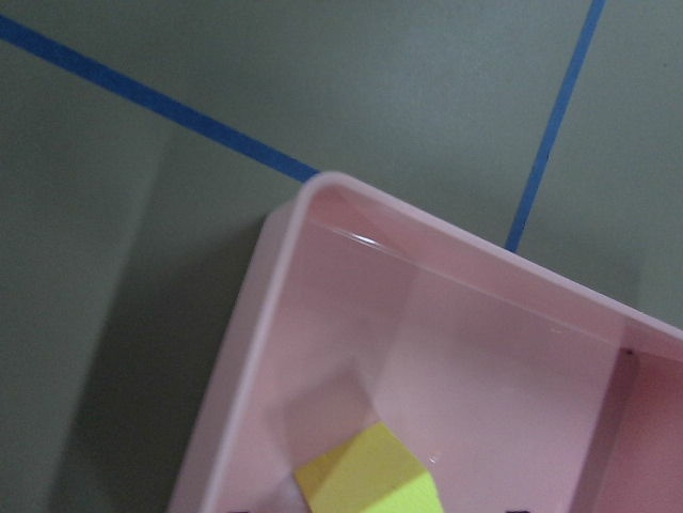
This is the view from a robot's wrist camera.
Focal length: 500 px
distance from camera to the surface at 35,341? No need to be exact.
about 243 millimeters

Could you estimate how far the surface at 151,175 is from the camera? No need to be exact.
about 252 millimeters

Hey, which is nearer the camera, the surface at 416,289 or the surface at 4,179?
the surface at 4,179

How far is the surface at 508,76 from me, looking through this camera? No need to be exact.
about 312 millimeters

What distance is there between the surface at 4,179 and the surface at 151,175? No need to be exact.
about 65 millimeters

